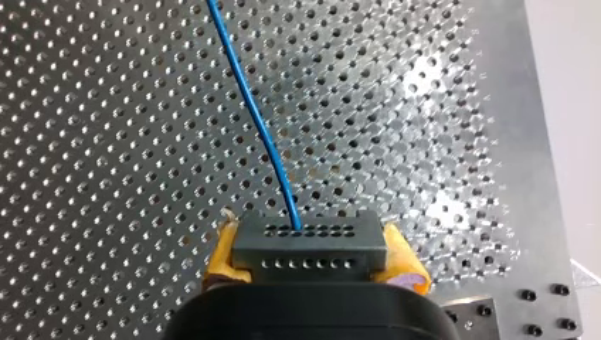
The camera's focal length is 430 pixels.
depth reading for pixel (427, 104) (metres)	0.379
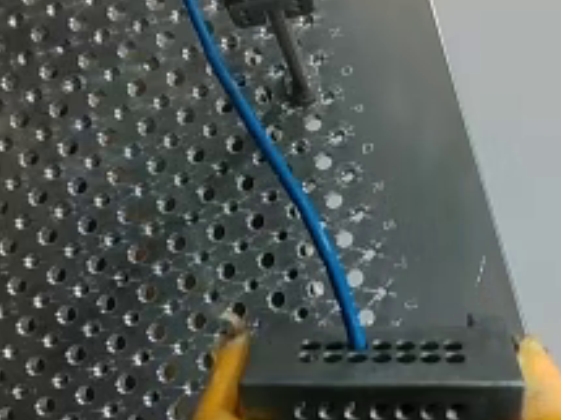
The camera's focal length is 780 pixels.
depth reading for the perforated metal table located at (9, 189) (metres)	0.407
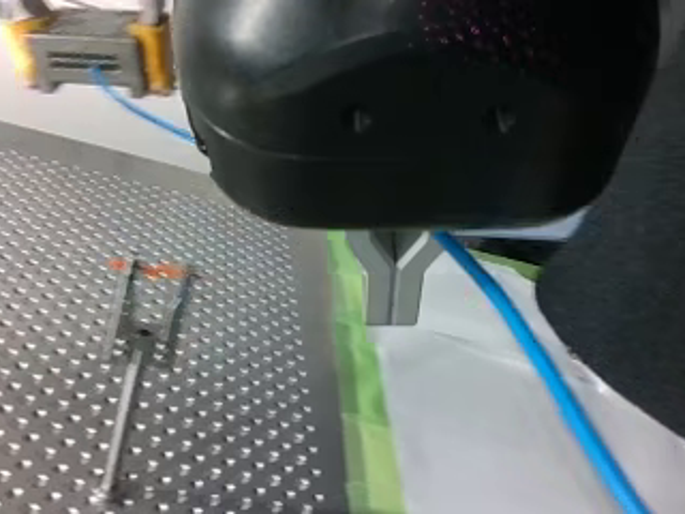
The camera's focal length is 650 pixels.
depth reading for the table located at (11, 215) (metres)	0.575
